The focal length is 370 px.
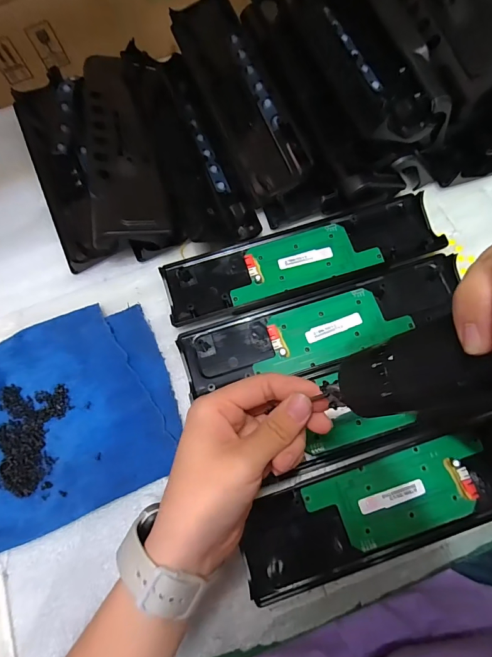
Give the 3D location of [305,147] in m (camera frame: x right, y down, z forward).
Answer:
(0.053, -0.158, 0.330)

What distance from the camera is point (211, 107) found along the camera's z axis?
0.398 m

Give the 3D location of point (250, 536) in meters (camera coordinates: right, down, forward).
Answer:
(0.004, 0.150, 0.267)

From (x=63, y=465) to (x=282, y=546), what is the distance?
0.182m

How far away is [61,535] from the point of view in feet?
0.944

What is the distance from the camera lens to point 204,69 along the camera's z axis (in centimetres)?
40.4

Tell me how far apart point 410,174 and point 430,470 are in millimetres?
271

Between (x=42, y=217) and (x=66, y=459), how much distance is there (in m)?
0.238

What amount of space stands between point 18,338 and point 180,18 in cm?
36.8

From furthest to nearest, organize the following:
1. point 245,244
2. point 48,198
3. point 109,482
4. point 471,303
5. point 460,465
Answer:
point 48,198
point 245,244
point 109,482
point 460,465
point 471,303

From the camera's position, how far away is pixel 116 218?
1.102 ft

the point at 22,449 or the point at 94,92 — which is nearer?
the point at 22,449

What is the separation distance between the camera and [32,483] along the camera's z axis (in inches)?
11.76

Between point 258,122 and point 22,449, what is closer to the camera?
point 22,449

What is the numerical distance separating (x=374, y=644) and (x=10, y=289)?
0.454 metres

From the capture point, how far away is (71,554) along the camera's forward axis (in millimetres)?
284

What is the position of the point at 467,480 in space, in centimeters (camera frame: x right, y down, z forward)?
(15.8, 10.9, 25.9)

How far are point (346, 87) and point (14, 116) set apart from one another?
14.53 inches

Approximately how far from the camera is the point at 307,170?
33.5 centimetres

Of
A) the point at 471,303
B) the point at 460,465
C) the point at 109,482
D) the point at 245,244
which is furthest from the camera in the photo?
the point at 245,244

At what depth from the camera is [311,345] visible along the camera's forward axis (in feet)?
1.021

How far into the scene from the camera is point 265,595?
0.258 meters

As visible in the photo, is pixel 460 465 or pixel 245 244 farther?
pixel 245 244
